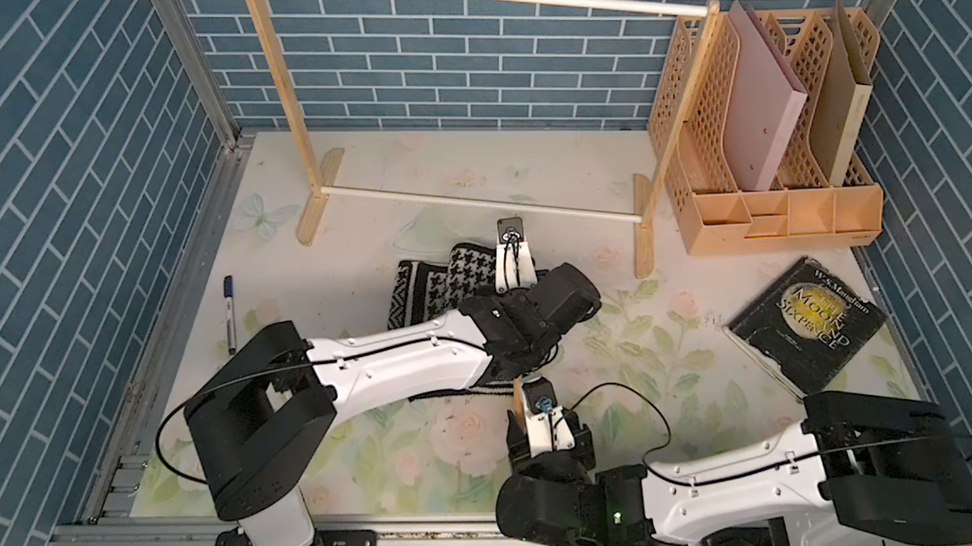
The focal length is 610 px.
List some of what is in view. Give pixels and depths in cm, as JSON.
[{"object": "tan folder", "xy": [846, 87], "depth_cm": 90.1}, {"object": "pink folder", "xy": [767, 98], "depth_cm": 89.0}]
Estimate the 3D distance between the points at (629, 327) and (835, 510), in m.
0.524
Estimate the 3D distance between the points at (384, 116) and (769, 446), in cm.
95.2
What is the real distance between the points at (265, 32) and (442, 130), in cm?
48.1
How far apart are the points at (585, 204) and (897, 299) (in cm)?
53.9
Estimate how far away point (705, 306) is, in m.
0.988
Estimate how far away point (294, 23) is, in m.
1.064
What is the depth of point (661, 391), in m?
0.896
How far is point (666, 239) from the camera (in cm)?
107.8
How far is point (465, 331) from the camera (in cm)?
58.8
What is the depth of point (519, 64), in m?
1.151
